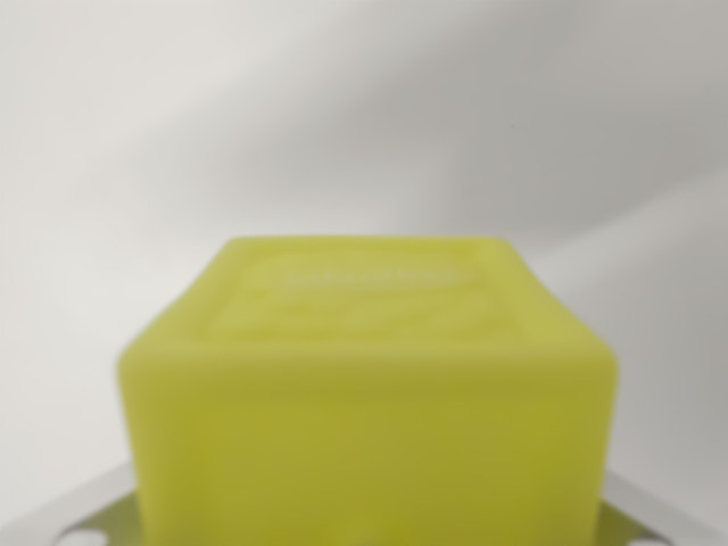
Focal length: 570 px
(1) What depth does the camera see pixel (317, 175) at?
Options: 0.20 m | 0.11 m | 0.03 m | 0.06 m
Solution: 0.20 m
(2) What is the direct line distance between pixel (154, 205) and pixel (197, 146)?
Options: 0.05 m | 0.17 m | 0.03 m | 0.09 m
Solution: 0.03 m
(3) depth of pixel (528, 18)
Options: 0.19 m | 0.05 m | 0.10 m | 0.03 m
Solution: 0.19 m
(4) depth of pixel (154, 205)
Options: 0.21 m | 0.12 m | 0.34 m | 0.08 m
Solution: 0.21 m
